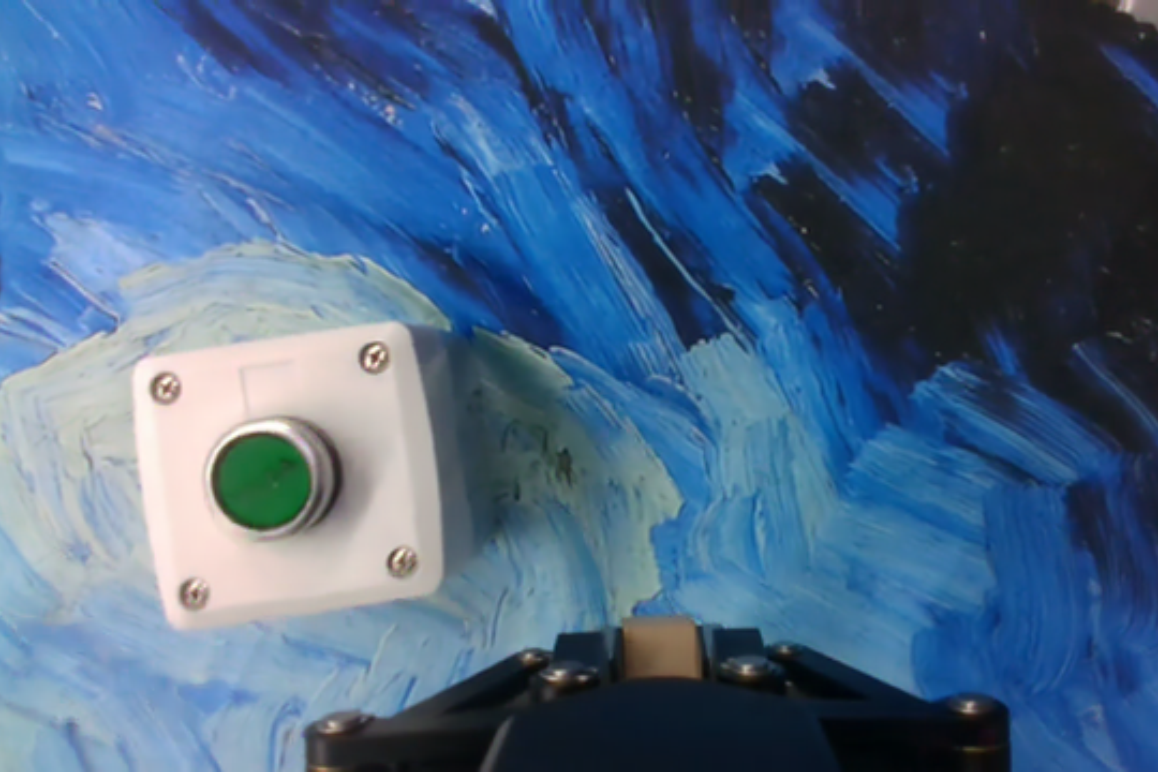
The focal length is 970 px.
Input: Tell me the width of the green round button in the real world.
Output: The green round button: about 0.9 inches.
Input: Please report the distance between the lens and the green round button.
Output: It's roughly 8.8 inches from the lens.
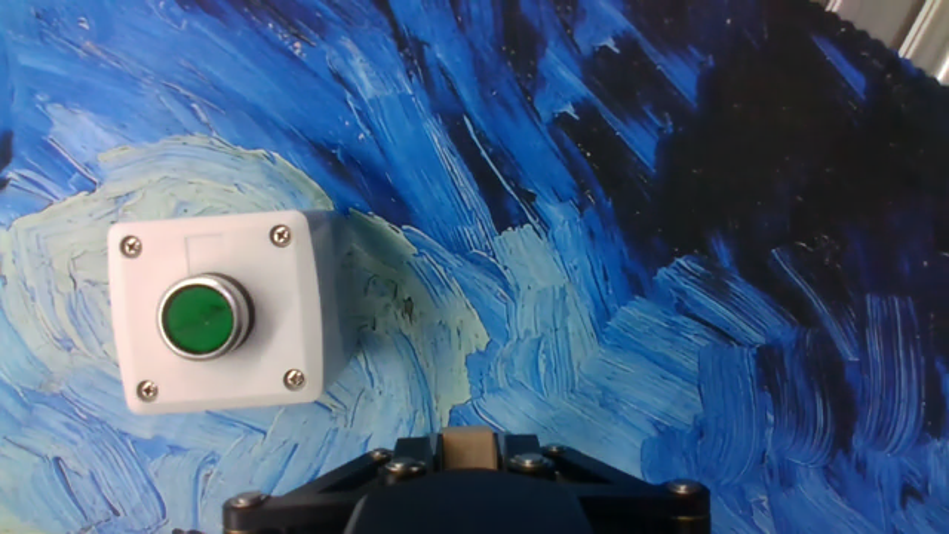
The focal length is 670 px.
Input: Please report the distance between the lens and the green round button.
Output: It's roughly 8.6 inches from the lens.
